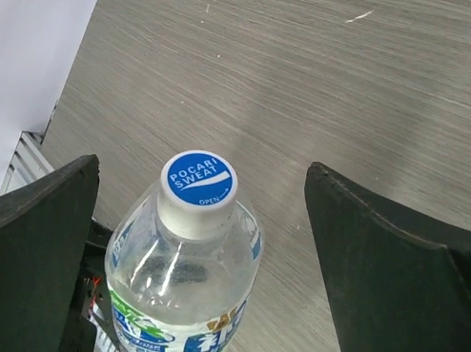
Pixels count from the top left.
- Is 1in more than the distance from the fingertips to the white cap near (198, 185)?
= yep
